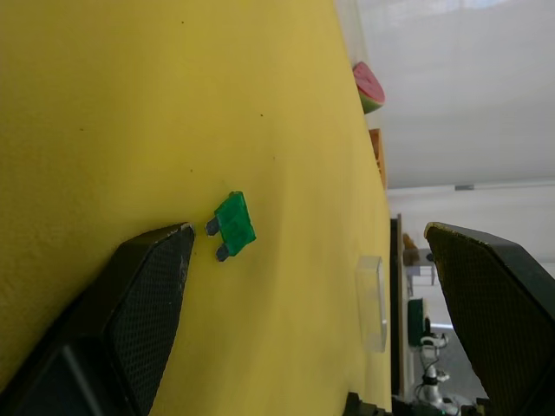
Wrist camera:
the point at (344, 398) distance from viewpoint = 27 centimetres.
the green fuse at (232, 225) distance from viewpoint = 12 centimetres.
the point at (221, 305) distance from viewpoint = 11 centimetres.
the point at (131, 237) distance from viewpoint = 8 centimetres.
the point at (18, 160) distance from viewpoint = 6 centimetres.
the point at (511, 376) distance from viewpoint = 6 centimetres.
